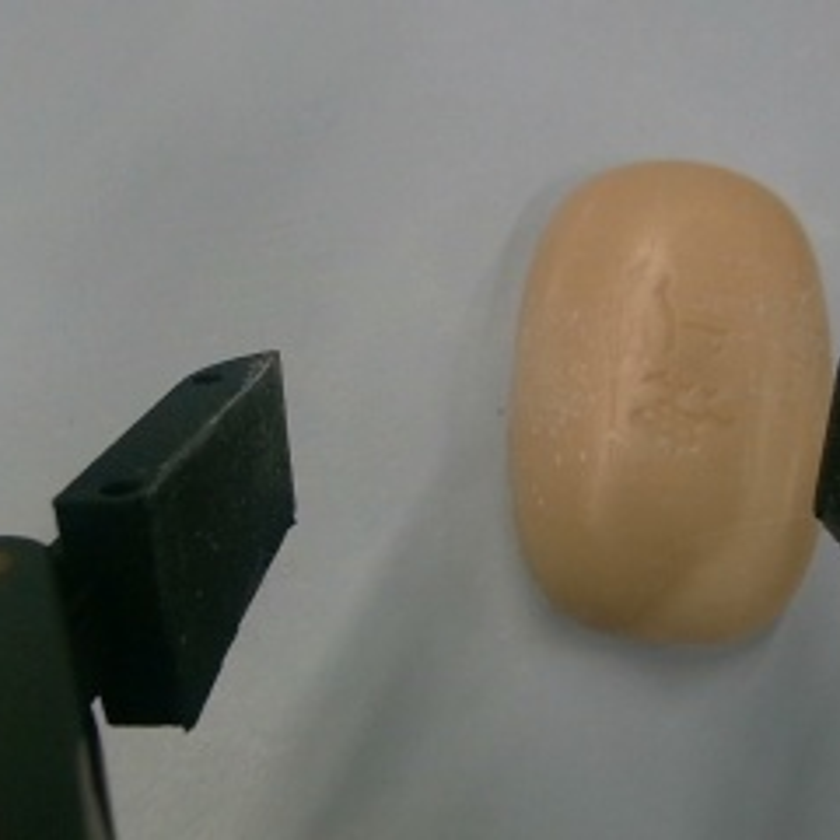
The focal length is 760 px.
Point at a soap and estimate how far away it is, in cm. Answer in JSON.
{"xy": [670, 400], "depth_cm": 13.3}
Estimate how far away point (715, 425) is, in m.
0.132
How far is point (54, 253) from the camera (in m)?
0.168
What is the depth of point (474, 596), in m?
0.149
